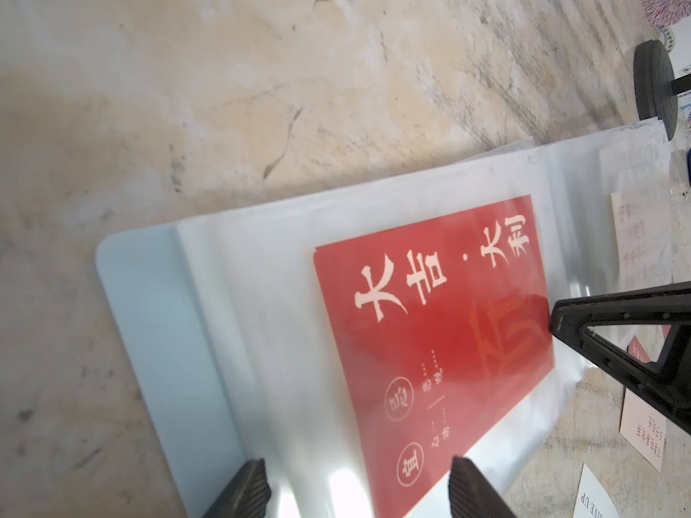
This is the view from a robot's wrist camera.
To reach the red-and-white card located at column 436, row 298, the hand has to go right.
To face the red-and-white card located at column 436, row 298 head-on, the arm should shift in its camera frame up.
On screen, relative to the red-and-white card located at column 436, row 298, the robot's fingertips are lower.
